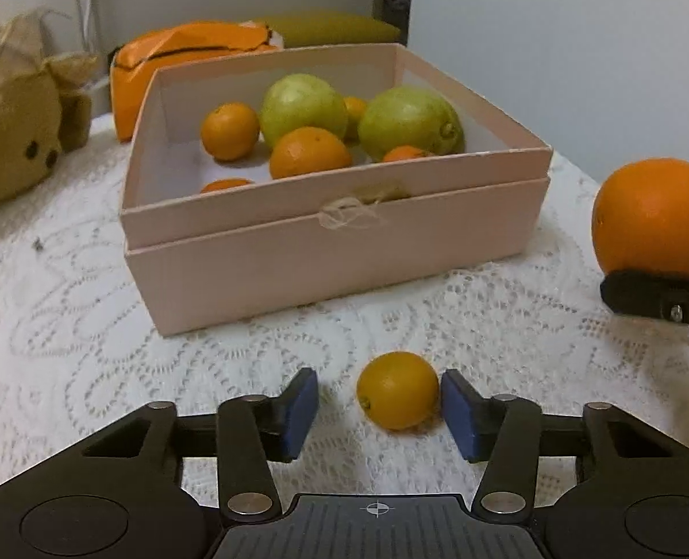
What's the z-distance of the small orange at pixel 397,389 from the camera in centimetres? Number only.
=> 13.3
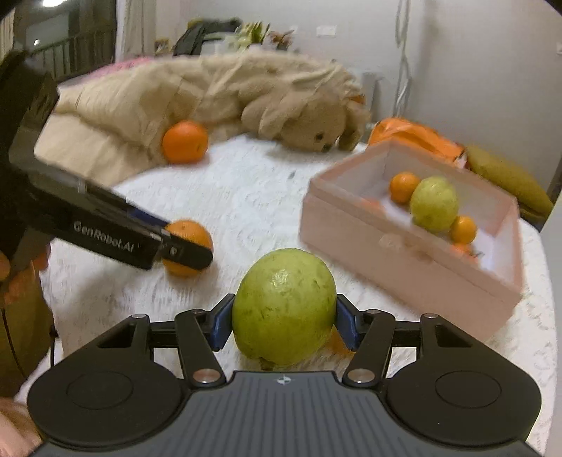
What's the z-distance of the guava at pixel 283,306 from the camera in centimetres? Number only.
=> 10.5
